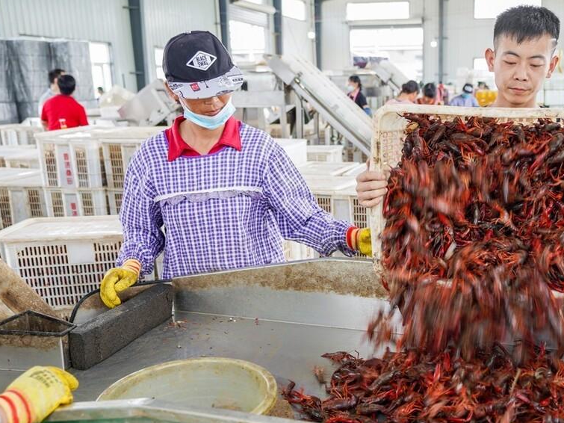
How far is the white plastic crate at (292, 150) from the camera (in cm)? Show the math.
Edge pixels: (274, 139), (306, 139)
Actual size ~ 30.9 cm
Size in pixels = 306 - 274 = 32 px
Focal length ~ 620 px
Distance from the camera = focal length * actual size / size in pixels = 620 * 30.9 / 32 = 598.7 cm
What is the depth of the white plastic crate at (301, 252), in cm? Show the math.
Edge pixels: (285, 257), (318, 254)
Actual size ~ 25.9 cm
Size in pixels = sqrt((318 - 285)**2 + (257 - 254)**2) = 33 px
Distance from the camera = focal length * actual size / size in pixels = 620 * 25.9 / 33 = 486.6 cm
